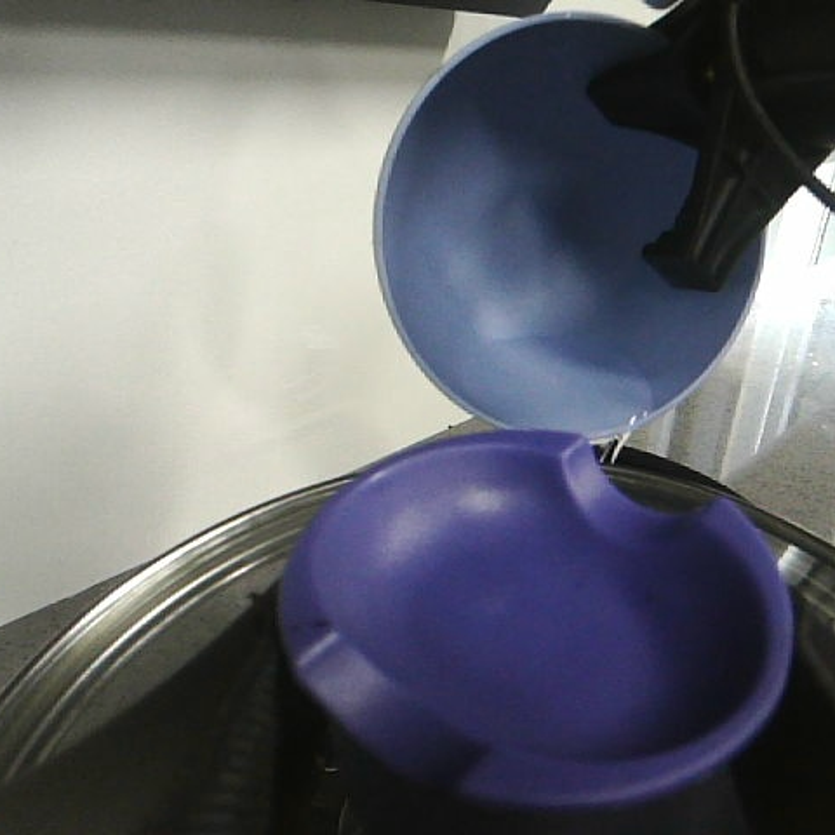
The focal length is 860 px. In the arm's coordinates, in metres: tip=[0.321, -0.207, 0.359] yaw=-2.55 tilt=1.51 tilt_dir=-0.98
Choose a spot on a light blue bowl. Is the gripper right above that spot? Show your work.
Light blue bowl: pixel (521, 207)
Going straight down, the gripper lands at: (531, 626)
Gap right in the image: about -0.003 m
Gap up in the image: about 0.252 m
Image right, in the arm's axes = (cos(yaw), sin(yaw)) = (cos(-2.55), sin(-2.55)) = (-0.830, -0.558)
Image up, in the arm's axes = (-sin(yaw), cos(yaw)) = (0.558, -0.830)
Move = gap right * image right + gap up * image up = -0.003 * (-0.830, -0.558) + 0.252 * (0.558, -0.830) = (0.143, -0.207) m
Target = tip + move = (0.321, -0.207) + (0.143, -0.207) = (0.464, -0.414) m
Length of the move = sqrt(0.143^2 + (-0.207)^2) = 0.252 m
Lined up (within 0.02 m)? 0.252 >= 0.02, so no
